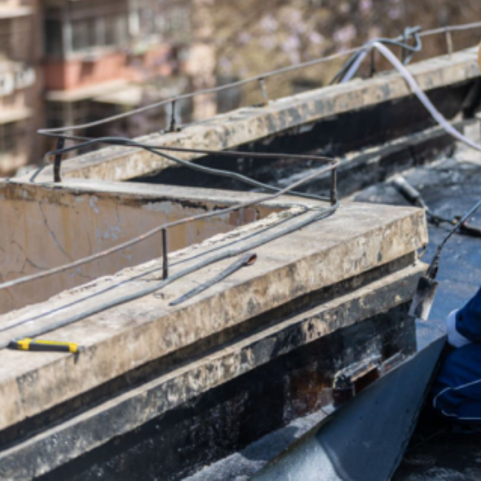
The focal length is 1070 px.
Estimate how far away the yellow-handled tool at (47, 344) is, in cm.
303.1
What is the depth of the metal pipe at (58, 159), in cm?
495.7
